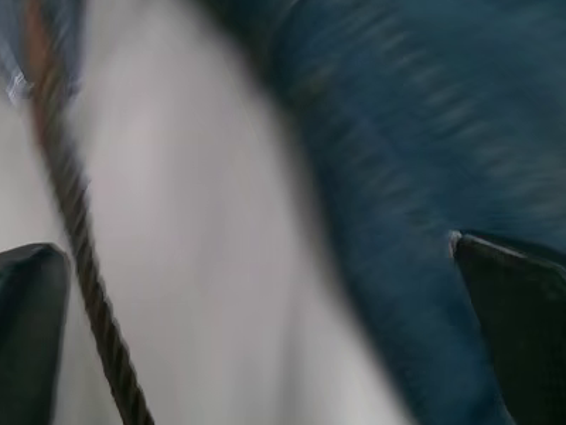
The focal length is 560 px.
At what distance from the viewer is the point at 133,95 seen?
0.673ft

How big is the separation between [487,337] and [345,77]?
0.136 metres

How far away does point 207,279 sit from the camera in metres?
0.169

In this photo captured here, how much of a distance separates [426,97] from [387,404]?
0.114 metres

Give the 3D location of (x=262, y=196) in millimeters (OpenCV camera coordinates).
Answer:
(-7, -6, 187)

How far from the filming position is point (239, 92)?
21.2cm

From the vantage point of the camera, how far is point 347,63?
0.701 feet

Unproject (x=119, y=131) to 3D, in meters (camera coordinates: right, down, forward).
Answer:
(-0.060, -0.030, 0.195)

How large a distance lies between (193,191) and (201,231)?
0.016 meters

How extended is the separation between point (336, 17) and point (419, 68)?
0.039 meters

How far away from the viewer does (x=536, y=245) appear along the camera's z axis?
88 millimetres

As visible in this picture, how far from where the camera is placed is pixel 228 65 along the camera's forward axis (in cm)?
21.9

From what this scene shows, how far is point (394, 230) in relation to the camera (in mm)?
181

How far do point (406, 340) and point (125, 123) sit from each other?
0.121 m

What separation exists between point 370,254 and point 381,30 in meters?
0.098

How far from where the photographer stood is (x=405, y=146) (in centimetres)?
19.8

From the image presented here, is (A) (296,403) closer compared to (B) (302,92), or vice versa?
(A) (296,403)

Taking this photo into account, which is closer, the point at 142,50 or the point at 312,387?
the point at 312,387

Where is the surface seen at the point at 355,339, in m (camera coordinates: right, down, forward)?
(0.021, 0.037, 0.163)

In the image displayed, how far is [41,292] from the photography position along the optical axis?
7.8 cm
